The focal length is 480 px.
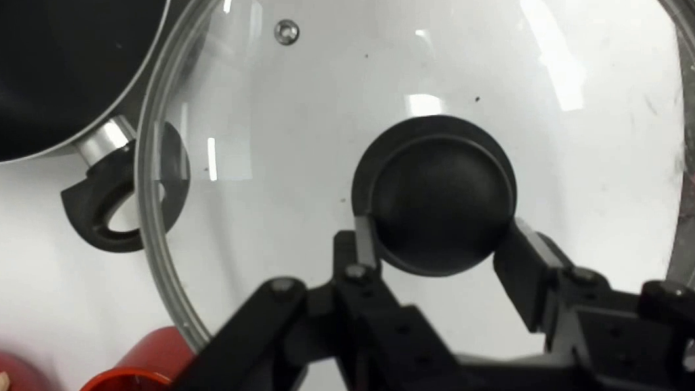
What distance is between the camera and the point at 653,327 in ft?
0.372

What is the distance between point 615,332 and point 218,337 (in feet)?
0.265

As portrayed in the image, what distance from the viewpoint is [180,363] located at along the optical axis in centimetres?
34.0

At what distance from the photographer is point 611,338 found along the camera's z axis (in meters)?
0.095

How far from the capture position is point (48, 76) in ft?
1.175

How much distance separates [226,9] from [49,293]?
309 millimetres

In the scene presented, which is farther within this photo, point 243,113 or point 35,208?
point 35,208

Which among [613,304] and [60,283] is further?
[60,283]

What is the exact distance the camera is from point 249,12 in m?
0.207

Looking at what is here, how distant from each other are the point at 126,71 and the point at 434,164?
0.285 metres

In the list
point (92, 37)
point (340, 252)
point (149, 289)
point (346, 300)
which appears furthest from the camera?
point (149, 289)

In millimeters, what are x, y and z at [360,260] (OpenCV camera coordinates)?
(4, 18, 136)

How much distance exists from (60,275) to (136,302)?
6.4 centimetres

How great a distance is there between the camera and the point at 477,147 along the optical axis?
0.159 m

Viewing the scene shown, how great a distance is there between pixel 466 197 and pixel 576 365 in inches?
2.77

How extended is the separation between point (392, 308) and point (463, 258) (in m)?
0.063

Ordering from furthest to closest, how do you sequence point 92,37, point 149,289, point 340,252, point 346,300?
point 149,289
point 92,37
point 340,252
point 346,300

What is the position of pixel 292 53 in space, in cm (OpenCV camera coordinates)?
(-2.4, -6.3, 21.3)

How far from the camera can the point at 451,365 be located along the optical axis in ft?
0.287

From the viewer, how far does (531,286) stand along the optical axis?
0.460 feet

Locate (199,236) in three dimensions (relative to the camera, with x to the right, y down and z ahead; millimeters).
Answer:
(-68, 19, 220)

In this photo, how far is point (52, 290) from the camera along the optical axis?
15.35 inches

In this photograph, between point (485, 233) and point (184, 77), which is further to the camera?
point (184, 77)
